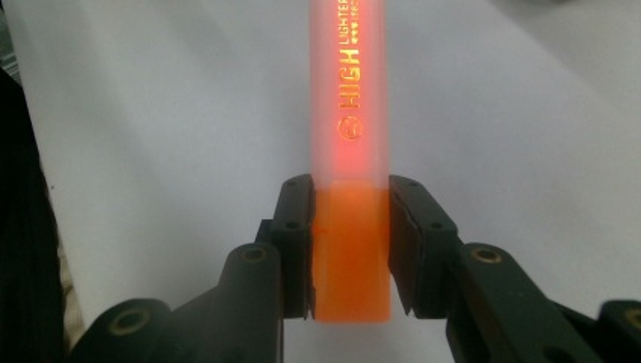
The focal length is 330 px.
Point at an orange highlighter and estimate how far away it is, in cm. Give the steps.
Pixel: (349, 173)
Edges: (314, 161), (388, 160)
Apparent span = √((388 - 314)² + (161 - 160)²) = 74 px
Real span ≈ 1.8 cm
Distance = focal length · real span / apparent span = 330 · 1.8 / 74 = 8.0 cm
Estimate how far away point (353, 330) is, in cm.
14.5
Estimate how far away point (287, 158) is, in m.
0.17
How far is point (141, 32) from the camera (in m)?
0.21
